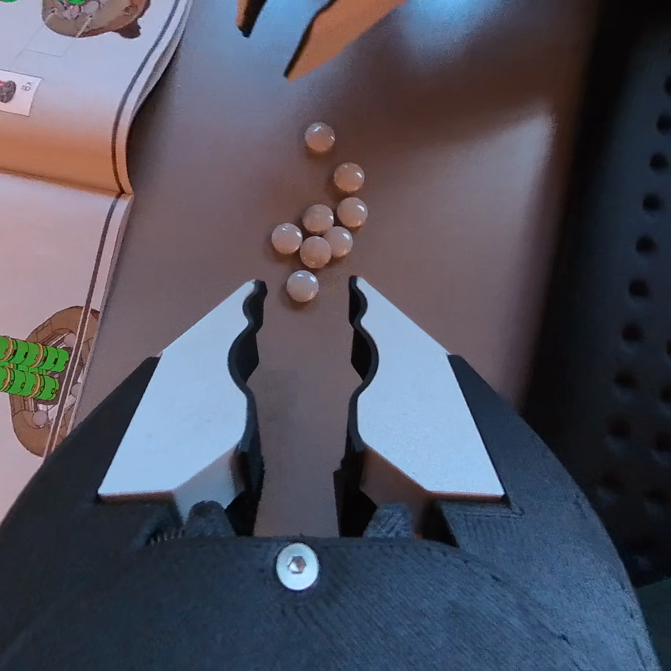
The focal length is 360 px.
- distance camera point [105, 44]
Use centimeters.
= 16.7
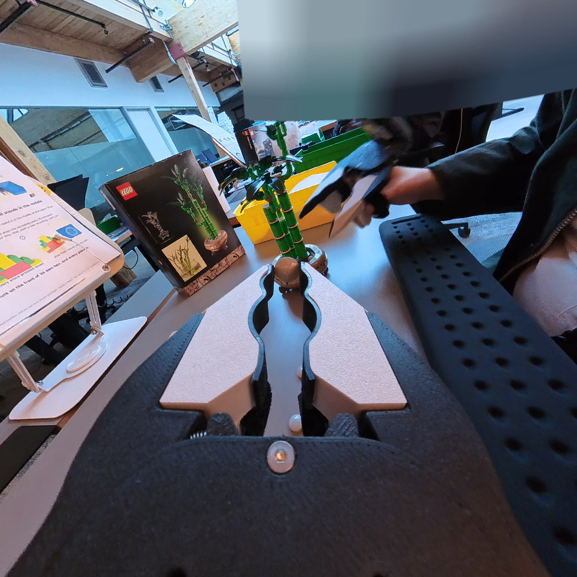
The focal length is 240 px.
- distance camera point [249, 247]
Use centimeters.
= 67.7
